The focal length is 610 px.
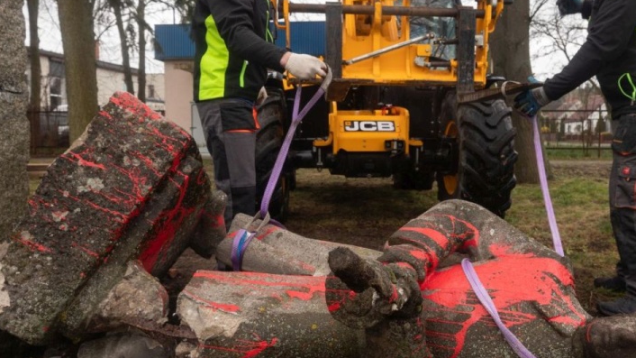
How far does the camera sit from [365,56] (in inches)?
183

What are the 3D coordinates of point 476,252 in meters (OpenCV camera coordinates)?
(0.65, 0.30, 2.45)

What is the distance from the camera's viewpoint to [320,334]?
6.84 feet

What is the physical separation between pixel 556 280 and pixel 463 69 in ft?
8.95

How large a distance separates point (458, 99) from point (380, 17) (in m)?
0.96

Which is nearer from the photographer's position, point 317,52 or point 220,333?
point 220,333

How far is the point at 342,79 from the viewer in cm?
455

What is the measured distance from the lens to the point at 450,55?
590cm

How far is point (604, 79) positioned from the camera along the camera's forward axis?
10.3 feet

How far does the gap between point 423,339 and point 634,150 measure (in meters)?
1.73

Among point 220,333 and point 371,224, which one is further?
point 371,224

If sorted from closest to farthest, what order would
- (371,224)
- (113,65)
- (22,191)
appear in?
(22,191) → (371,224) → (113,65)

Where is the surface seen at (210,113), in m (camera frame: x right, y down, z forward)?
(-0.56, -0.35, 3.21)

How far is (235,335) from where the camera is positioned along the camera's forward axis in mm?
2054

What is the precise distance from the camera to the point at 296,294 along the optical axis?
2226mm

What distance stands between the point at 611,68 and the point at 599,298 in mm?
1285

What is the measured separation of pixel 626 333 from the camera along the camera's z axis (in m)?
1.69

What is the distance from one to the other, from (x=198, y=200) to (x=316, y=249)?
1.91 ft

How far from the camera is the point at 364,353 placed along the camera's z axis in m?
2.12

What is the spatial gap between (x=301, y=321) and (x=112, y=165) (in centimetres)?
86

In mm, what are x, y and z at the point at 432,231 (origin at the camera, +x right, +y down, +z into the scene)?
(449, 204, 2344)

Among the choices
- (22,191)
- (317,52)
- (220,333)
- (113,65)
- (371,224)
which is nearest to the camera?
(220,333)

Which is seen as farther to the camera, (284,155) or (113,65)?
(113,65)
